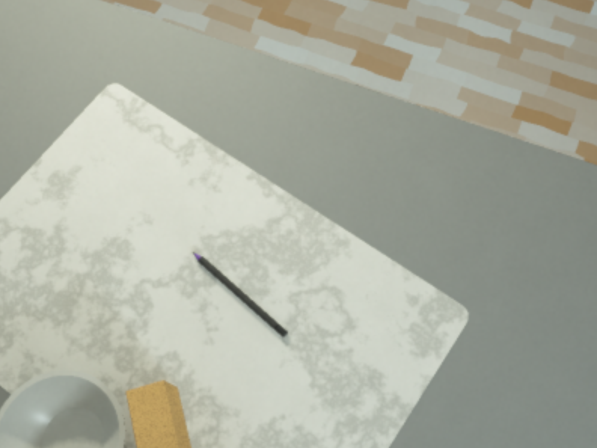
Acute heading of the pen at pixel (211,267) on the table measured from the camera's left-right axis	42°
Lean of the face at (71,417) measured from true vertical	89°
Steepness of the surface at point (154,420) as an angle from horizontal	0°
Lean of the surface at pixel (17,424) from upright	34°
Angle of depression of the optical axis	68°
